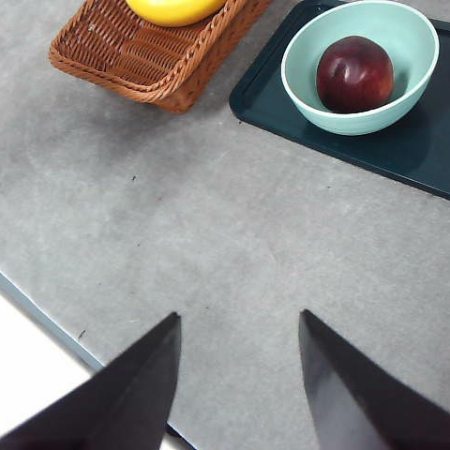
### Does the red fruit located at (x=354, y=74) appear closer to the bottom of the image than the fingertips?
No.

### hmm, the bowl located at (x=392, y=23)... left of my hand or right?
right

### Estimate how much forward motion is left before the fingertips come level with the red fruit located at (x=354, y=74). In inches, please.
9.7

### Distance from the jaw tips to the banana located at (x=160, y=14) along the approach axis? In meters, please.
0.412

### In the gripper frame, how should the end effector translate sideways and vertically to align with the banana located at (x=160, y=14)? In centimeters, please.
8.5 left, 11.8 up

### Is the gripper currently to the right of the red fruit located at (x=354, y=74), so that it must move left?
No.

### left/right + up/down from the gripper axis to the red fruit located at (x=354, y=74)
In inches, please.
3.6 right, 2.4 up

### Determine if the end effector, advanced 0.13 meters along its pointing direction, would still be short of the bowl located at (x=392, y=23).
Yes.

